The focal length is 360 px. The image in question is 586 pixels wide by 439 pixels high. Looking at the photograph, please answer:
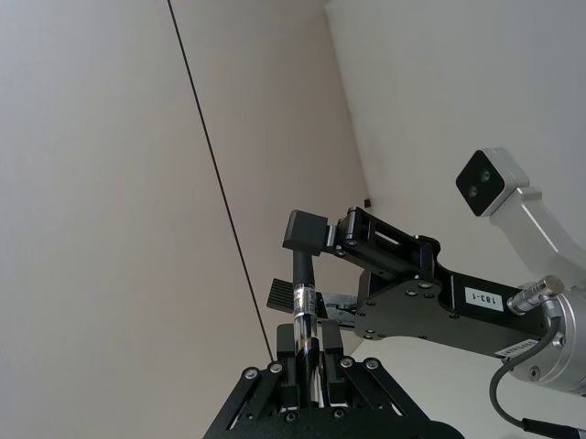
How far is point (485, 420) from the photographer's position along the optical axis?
0.446m

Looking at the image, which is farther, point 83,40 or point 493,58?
point 493,58

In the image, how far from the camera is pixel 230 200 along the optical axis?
495 millimetres

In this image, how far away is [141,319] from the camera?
37.5 cm

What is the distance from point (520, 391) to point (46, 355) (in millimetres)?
561

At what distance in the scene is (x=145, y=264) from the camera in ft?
1.271

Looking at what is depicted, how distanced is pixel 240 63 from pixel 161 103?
16.8cm

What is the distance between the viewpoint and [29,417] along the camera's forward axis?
29.1 cm

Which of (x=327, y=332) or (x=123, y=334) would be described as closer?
(x=327, y=332)

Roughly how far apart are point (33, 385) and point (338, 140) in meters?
0.617

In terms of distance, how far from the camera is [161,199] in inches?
16.37

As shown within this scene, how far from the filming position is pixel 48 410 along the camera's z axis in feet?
0.990

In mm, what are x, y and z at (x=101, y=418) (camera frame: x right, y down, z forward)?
(-179, 189, 330)

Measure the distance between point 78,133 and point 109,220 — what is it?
93 millimetres

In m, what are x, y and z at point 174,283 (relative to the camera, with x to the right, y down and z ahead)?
(-0.137, 0.078, 0.411)

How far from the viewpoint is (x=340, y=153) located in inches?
29.21

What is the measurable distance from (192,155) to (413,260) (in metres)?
0.352

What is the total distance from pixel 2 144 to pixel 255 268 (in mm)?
314

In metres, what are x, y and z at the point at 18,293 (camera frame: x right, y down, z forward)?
(-0.231, 0.066, 0.299)

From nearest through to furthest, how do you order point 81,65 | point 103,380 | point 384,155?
1. point 103,380
2. point 81,65
3. point 384,155

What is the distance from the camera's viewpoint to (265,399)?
0.127 metres

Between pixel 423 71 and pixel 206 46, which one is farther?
pixel 423 71

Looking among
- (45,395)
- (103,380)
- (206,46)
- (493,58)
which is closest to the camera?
(45,395)
